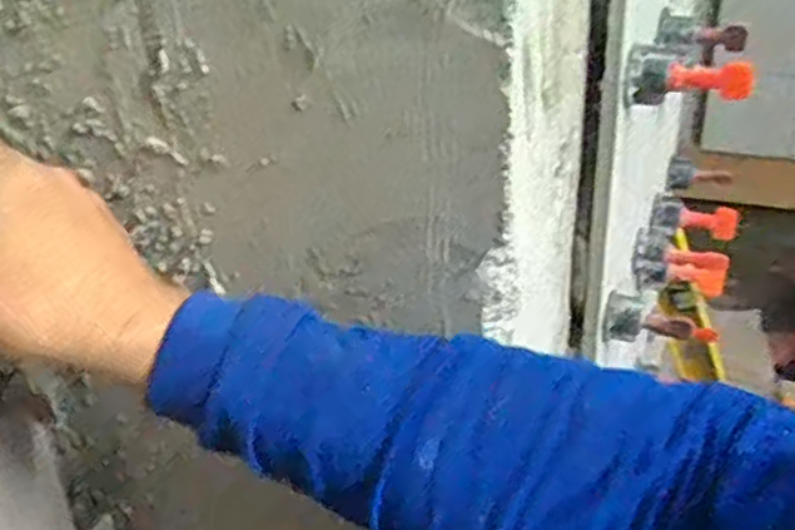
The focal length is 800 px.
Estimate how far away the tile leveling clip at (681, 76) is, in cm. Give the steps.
Endpoints: (629, 73), (755, 86)
True span ≈ 6.4 cm
Span in pixels = √((755 − 629)² + (86 − 73)²) = 127 px
Distance from the camera = focal length × true span ÷ span in pixels = 800 × 6.4 ÷ 127 = 40.3 cm
